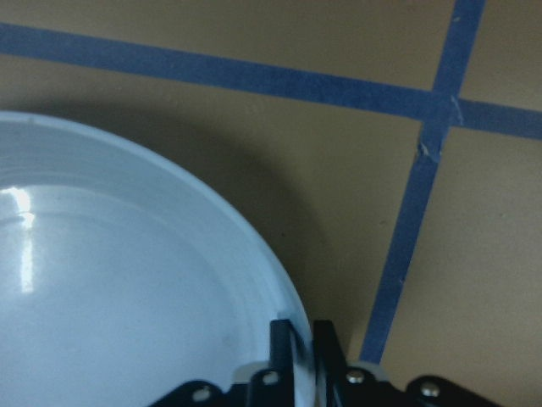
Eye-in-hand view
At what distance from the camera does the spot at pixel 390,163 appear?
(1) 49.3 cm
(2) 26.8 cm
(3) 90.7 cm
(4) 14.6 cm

4

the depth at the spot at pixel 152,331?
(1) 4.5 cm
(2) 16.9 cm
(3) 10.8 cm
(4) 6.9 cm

2

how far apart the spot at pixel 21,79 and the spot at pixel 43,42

1.5 cm

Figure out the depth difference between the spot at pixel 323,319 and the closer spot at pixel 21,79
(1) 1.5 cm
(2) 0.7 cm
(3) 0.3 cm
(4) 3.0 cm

4

